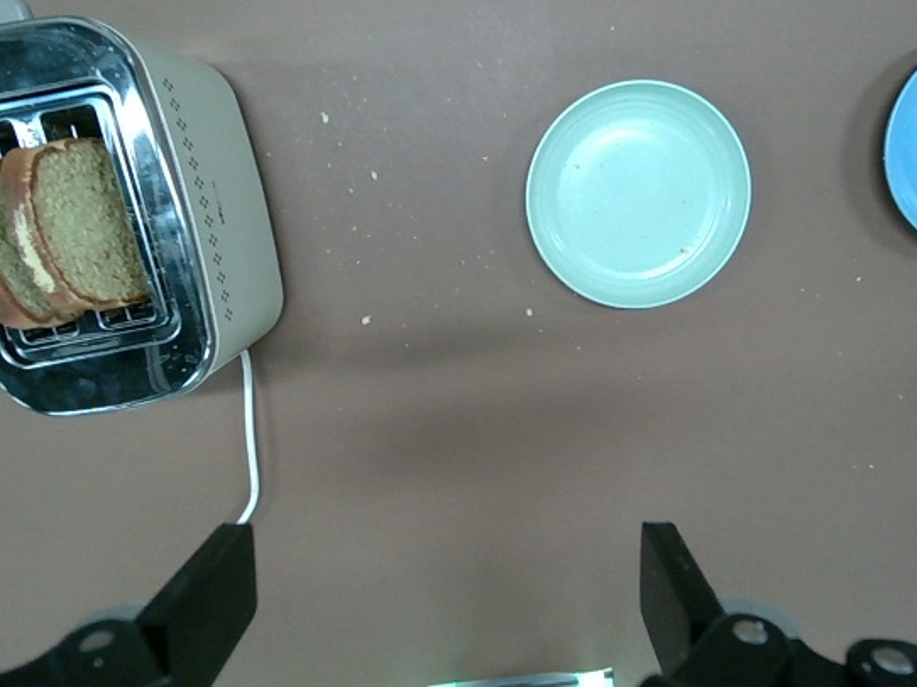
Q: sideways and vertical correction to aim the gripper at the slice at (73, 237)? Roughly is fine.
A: left by 0.24m; up by 0.07m
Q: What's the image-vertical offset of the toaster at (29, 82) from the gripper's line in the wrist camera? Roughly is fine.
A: up by 0.17m
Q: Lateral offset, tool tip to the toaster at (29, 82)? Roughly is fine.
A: left by 0.27m
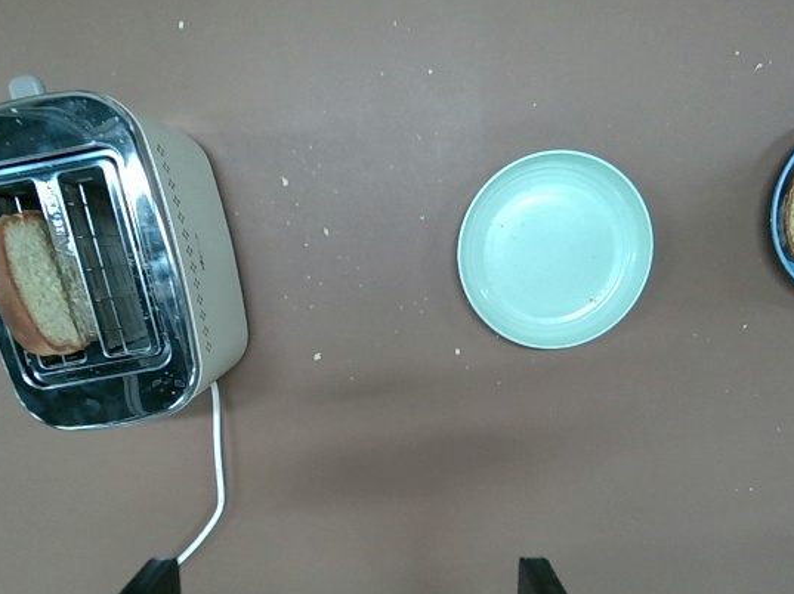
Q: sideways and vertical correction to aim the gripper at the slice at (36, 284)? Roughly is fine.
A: left by 0.24m; up by 0.09m
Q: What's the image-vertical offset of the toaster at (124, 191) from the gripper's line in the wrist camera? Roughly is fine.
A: up by 0.16m
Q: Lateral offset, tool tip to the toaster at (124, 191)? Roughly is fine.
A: left by 0.18m
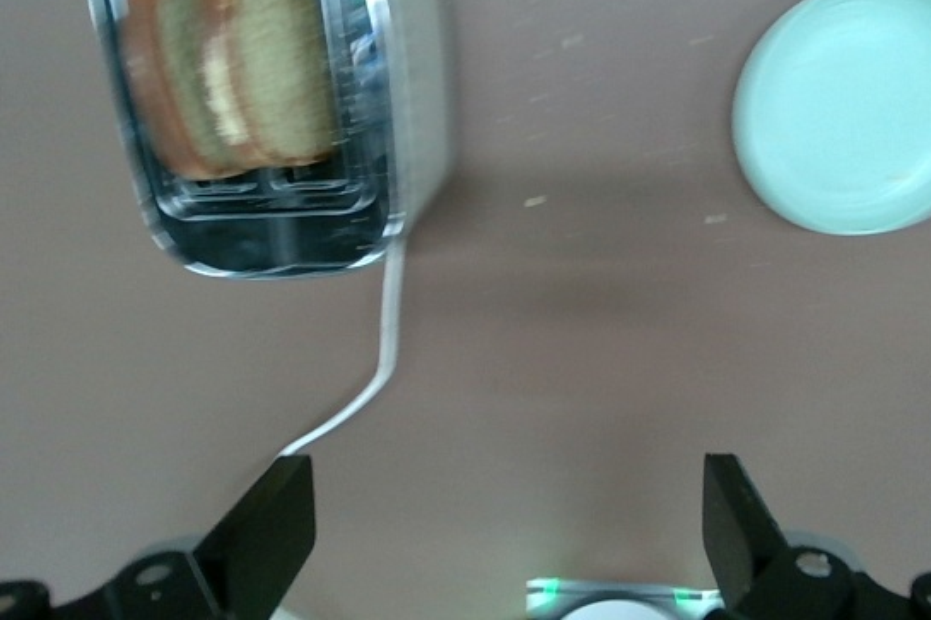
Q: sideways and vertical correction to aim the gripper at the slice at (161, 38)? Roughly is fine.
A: left by 0.17m; up by 0.13m
